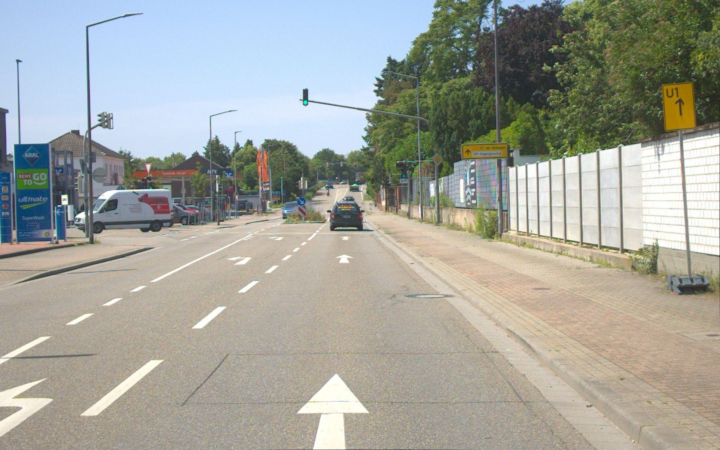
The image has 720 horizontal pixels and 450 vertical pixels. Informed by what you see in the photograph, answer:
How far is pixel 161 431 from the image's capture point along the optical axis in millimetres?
8427

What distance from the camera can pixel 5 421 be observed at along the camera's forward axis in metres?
8.90

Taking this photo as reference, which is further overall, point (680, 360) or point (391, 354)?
point (391, 354)

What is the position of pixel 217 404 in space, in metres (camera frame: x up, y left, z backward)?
(-1.35, 1.04, -9.50)

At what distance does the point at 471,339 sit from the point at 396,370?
8.21 feet

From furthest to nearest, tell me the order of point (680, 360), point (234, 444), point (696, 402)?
point (680, 360) > point (696, 402) > point (234, 444)

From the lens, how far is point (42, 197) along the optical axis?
158 feet

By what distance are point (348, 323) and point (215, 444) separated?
7487 mm

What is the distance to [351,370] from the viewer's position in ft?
37.0

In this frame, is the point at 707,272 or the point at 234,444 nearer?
the point at 234,444

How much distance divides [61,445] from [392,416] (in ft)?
7.75

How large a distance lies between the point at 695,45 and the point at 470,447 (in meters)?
13.8

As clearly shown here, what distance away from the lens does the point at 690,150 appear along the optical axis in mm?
19739

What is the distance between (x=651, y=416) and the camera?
27.7 ft

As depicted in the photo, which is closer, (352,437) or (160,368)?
(352,437)

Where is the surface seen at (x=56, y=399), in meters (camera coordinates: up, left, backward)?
(-1.36, 2.29, -9.80)

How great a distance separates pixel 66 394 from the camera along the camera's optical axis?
10.1m

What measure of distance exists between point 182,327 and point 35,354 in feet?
8.18

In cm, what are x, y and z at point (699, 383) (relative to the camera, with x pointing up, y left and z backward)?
(-122, -258, -969)

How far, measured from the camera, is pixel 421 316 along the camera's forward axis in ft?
53.3

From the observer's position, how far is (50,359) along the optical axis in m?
12.5

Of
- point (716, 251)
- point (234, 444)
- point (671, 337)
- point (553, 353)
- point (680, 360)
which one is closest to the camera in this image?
point (234, 444)

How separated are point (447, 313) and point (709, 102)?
20.4 feet
